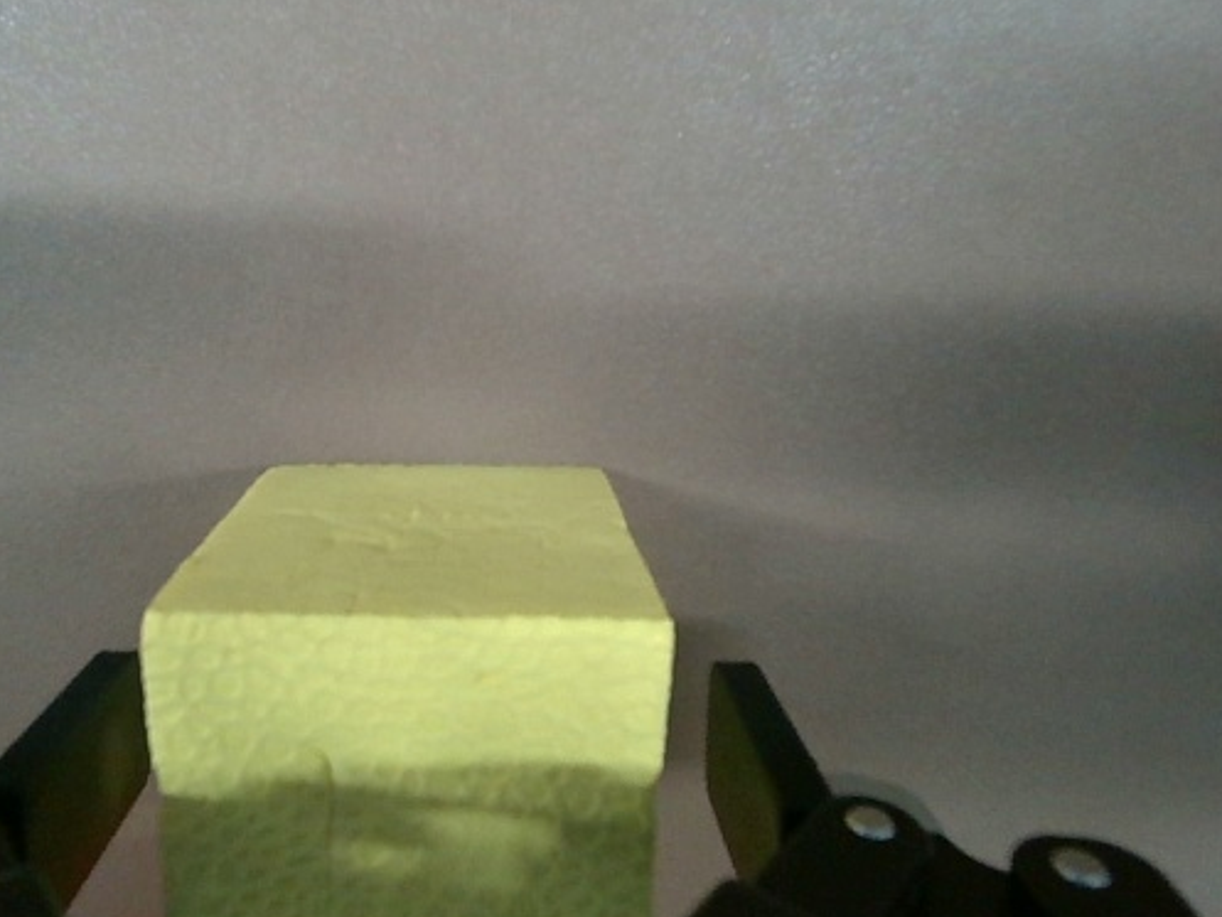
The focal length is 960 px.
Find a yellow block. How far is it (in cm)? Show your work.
Pixel: (409, 665)
Endpoints: (148, 698), (667, 698)
Size in the image = 667 − 148 = 519 px
Actual size ≈ 5.9 cm
Depth = focal length × actual size / size in the image = 960 × 5.9 / 519 = 10.9 cm
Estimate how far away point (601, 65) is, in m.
0.15
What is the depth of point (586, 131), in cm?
15.4
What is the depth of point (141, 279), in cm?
15.9
